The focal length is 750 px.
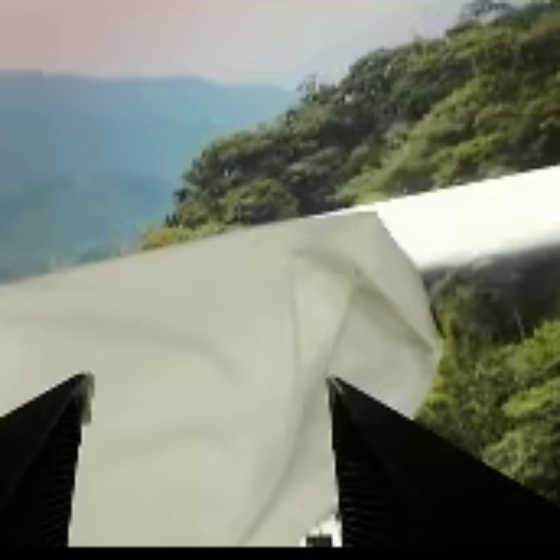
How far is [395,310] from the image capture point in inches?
18.73

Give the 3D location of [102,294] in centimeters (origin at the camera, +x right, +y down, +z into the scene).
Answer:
(-12.2, 1.0, 50.7)

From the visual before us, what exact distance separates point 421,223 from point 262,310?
0.12 m

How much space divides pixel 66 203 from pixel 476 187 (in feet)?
0.92

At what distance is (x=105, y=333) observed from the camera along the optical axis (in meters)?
0.50

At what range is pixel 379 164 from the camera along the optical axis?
1.672ft

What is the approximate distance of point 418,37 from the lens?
0.53 meters

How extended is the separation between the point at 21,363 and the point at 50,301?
48 mm

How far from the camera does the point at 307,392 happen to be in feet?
1.54

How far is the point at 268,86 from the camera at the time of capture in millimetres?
534

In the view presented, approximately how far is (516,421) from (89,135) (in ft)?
1.14

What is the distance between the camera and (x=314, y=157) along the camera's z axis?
0.52m

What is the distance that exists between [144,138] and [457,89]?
0.22 metres

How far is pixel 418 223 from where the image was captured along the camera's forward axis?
494mm

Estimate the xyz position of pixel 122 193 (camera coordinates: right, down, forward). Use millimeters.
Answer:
(-113, -62, 528)

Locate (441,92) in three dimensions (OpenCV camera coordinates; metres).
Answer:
(0.106, -0.125, 0.519)

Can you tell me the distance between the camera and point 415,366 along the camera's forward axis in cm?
46.7

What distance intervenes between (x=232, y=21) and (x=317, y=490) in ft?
1.09
